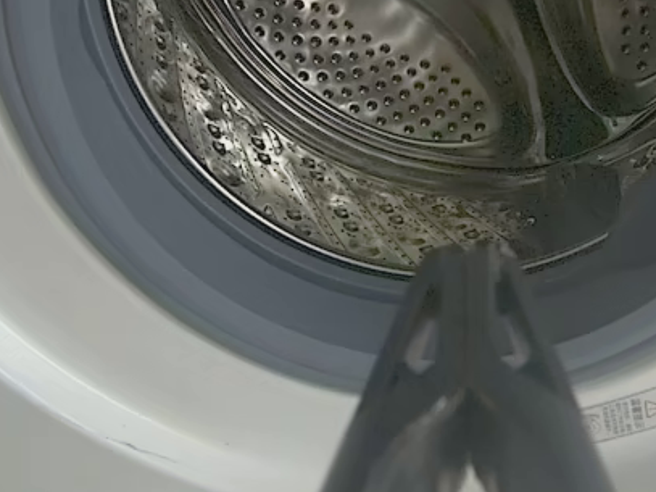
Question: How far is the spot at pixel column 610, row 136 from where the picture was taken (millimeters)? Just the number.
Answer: 711

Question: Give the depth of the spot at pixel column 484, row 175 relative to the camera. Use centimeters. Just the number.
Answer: 76.0

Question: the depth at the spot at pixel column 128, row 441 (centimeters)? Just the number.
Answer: 43.3

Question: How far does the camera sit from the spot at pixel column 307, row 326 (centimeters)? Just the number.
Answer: 40.0

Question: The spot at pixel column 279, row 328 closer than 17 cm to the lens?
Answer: no

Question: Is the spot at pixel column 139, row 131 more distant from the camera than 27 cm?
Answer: yes

